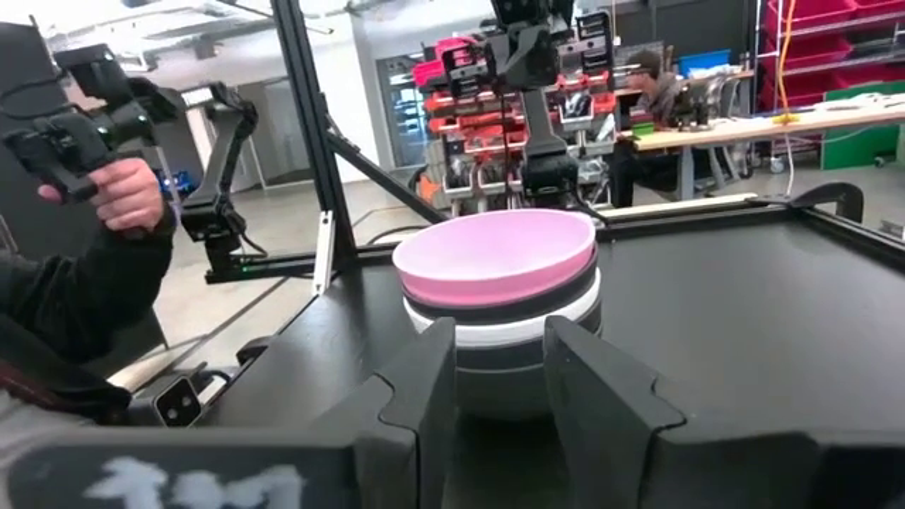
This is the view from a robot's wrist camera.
Report the depth value at the pink bowl located at (488, 259). Roughly is fine.

39 centimeters.

